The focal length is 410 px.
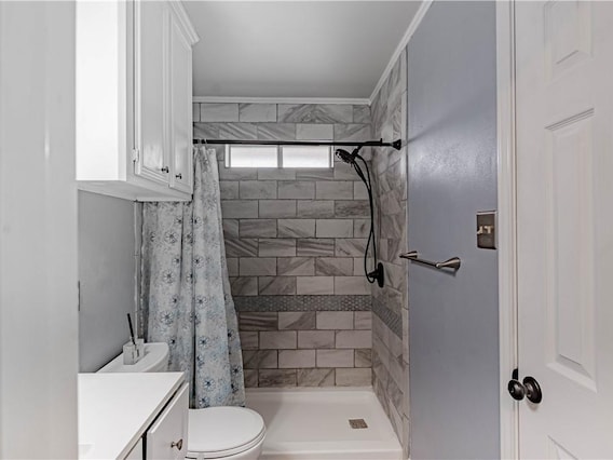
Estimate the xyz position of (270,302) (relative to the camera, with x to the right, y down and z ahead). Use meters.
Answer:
(-0.27, 0.55, 3.15)

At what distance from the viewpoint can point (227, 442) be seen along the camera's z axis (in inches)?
73.3

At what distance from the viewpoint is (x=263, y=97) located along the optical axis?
10.4 feet

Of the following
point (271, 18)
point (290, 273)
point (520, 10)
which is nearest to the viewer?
point (520, 10)

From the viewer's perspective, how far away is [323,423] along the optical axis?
2745 mm

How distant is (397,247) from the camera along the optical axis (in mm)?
2403

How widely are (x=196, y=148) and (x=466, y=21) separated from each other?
63.2 inches

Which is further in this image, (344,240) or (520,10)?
(344,240)

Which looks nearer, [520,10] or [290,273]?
[520,10]

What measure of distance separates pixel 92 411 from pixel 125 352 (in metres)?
0.87

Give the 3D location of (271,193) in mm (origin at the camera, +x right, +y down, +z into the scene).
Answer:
(-266, -275, 3155)

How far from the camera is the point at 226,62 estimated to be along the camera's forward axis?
8.25 feet

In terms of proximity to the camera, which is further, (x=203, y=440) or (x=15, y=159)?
(x=203, y=440)

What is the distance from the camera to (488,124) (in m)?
1.30

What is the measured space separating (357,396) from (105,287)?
199 cm

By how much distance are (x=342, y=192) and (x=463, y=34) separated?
1774mm

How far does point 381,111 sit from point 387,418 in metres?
2.03

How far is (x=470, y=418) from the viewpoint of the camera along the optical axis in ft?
4.75

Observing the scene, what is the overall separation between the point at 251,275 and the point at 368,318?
0.95m

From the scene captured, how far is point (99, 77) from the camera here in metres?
1.36

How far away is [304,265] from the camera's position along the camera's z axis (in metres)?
3.16

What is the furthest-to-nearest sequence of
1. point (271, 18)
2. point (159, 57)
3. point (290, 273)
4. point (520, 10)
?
point (290, 273) → point (271, 18) → point (159, 57) → point (520, 10)

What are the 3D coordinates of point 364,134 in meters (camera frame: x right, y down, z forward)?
(0.45, -0.74, 3.21)
